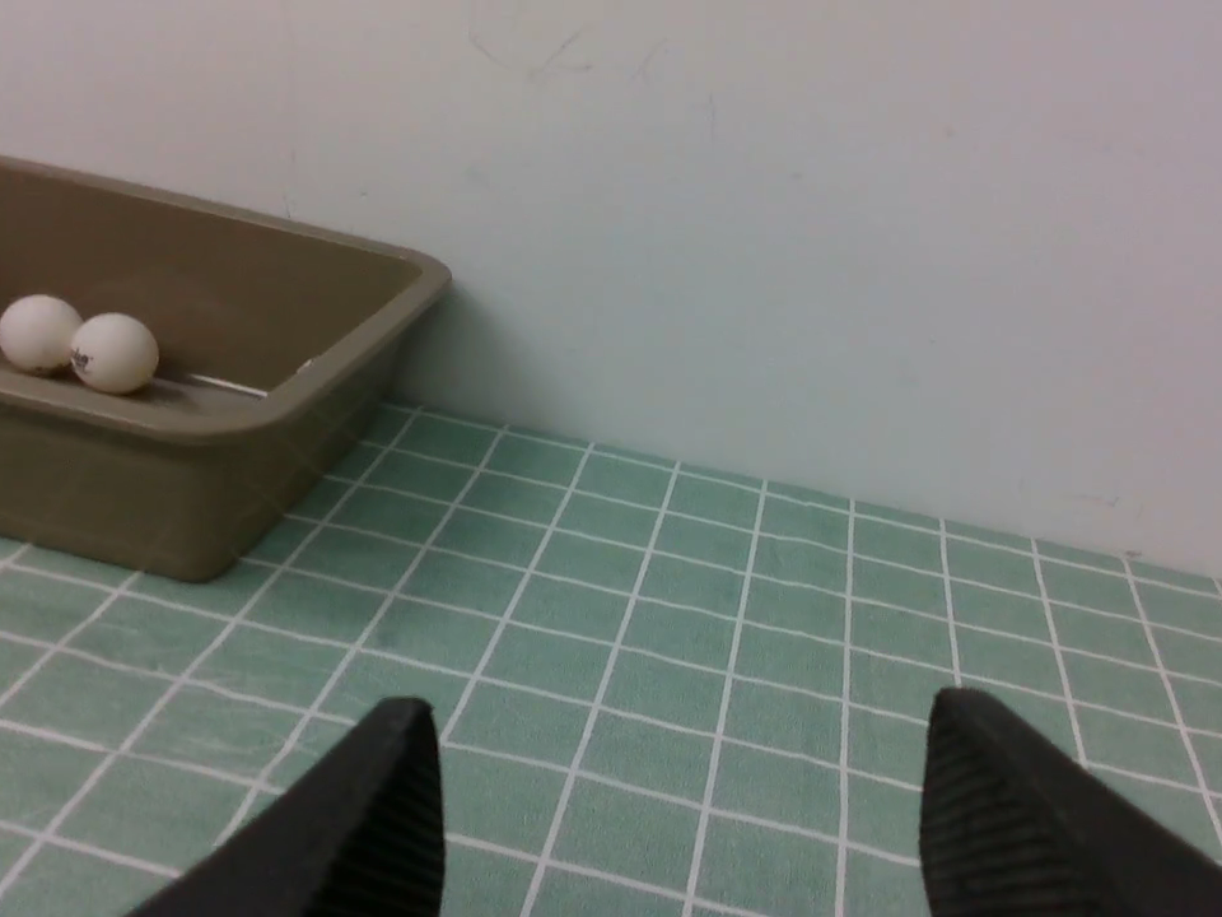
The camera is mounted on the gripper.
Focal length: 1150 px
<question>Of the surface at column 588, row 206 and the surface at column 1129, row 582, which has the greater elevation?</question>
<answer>the surface at column 588, row 206</answer>
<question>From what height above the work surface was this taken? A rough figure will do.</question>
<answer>around 28 centimeters</answer>
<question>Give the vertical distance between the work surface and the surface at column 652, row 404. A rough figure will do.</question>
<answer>around 3 centimeters</answer>
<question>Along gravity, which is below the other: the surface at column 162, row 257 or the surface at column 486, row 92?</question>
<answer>the surface at column 162, row 257</answer>
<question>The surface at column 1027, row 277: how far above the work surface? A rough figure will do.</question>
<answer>around 14 centimeters</answer>
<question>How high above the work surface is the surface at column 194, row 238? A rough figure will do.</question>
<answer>around 7 centimeters</answer>
